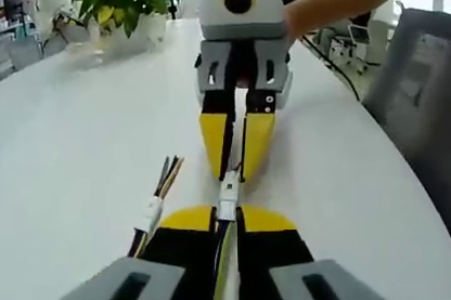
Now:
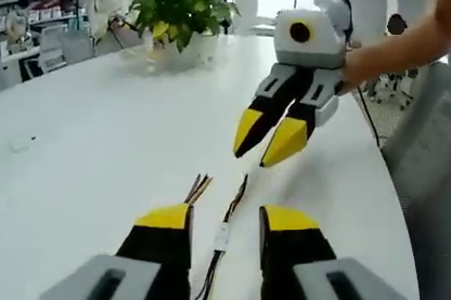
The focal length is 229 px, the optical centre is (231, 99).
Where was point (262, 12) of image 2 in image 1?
out of view
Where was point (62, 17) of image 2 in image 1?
[9, 28]
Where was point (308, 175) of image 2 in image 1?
[292, 139]
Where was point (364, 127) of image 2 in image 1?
[336, 84]
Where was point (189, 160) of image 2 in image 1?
[152, 144]
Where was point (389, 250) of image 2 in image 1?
[406, 204]
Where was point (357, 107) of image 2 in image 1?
[323, 68]
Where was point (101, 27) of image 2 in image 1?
[46, 28]
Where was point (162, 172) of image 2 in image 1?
[123, 162]
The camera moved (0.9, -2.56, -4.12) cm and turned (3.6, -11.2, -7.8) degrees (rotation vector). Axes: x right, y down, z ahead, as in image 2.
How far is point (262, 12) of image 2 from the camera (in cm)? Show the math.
Match in image 1: out of view, so can't triangulate
Depth by eye ≈ 500.3 cm
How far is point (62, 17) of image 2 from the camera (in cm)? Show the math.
Match in image 1: (9, 28)
Lens distortion: too large to triangulate
Depth by eye ≈ 416.3 cm
